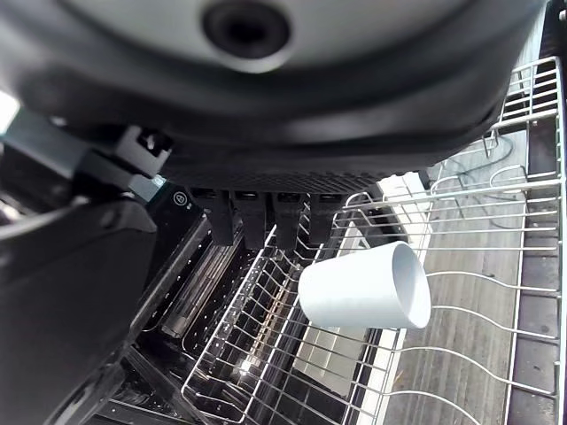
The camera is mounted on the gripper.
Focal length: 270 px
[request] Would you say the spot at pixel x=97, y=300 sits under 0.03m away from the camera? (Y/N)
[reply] N
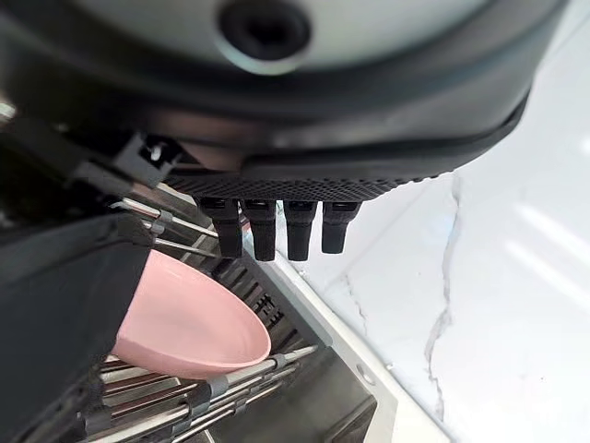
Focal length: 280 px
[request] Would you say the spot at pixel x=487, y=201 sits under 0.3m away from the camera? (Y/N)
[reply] N
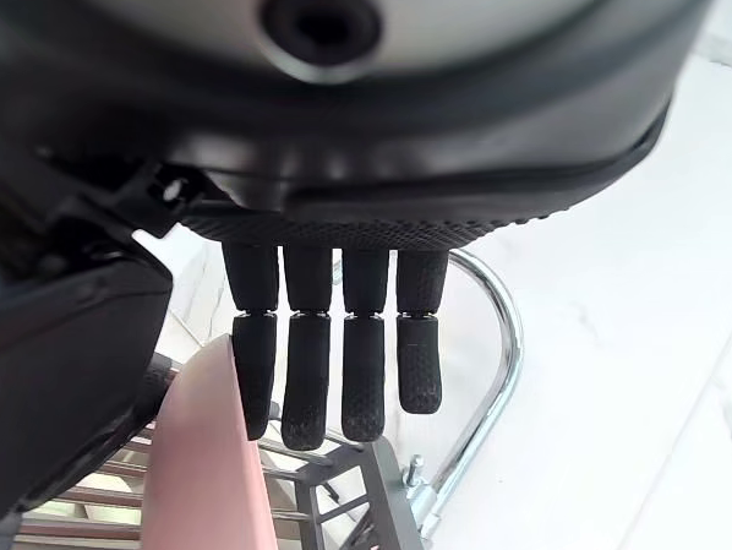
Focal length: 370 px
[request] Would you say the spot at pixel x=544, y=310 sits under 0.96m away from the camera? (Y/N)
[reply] Y
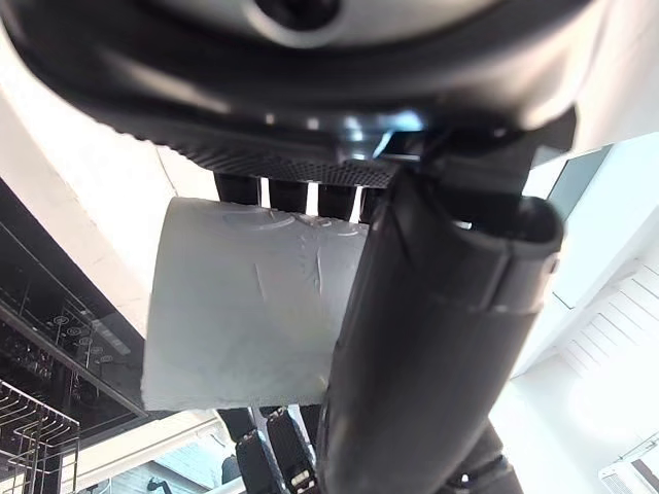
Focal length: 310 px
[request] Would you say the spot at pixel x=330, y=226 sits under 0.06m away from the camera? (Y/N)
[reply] N
